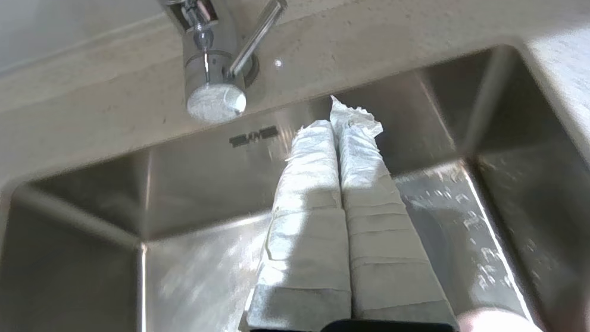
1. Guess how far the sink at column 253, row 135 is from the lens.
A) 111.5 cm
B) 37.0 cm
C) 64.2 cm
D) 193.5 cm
B)
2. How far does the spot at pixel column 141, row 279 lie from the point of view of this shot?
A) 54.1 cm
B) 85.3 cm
A)
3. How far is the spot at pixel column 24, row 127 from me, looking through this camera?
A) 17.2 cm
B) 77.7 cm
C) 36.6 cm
C)
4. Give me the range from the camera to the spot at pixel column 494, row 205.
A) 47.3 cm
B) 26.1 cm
A)
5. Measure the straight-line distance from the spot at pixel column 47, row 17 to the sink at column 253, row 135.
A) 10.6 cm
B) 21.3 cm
B)
